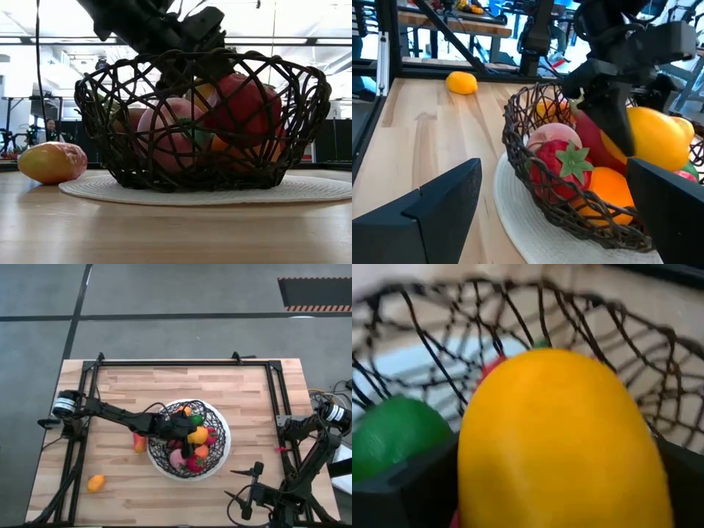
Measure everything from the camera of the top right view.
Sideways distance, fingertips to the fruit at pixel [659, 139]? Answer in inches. Right 4.5 inches.
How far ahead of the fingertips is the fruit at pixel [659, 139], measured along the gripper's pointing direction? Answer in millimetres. 128 millimetres.
